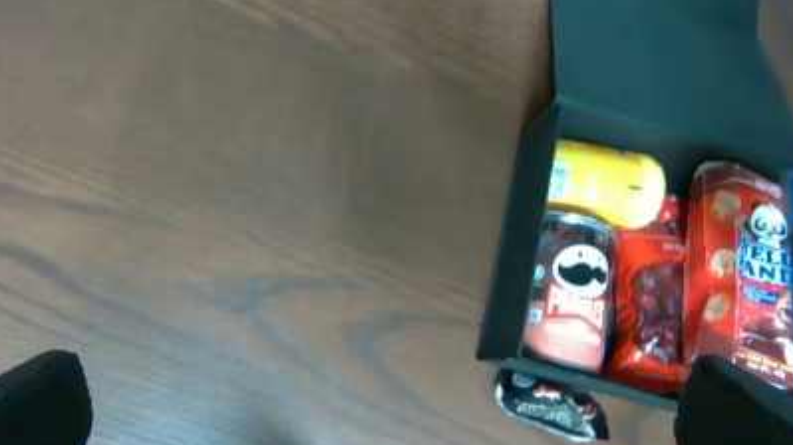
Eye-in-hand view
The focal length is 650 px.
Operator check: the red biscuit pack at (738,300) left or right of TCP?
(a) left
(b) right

b

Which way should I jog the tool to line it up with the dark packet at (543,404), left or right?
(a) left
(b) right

b

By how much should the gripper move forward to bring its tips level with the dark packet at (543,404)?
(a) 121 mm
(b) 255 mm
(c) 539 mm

b

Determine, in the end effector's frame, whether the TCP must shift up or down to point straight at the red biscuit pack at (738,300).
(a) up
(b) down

b

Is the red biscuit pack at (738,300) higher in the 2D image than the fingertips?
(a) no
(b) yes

b

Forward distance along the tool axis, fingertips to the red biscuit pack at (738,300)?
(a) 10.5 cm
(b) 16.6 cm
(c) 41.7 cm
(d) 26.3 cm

d

